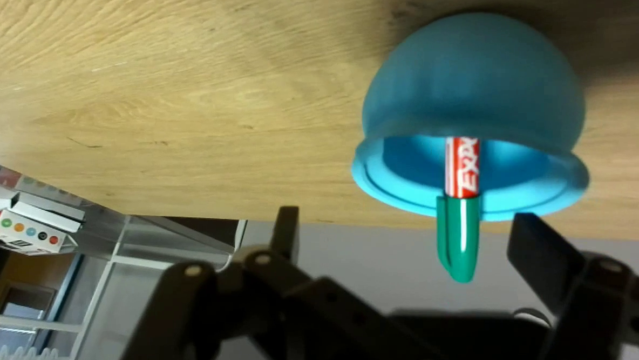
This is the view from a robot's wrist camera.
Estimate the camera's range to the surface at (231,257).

1.086 meters

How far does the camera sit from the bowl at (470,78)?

0.146 meters

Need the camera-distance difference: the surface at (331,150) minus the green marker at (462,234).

0.156 meters

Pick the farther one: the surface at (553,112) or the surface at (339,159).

the surface at (339,159)

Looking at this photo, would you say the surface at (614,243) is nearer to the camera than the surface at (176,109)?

no

